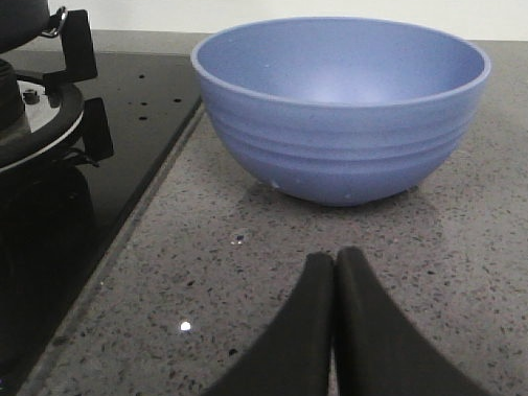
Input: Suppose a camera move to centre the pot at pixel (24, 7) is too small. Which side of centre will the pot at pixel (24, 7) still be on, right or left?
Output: left
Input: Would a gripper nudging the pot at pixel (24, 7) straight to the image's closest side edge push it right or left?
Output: left
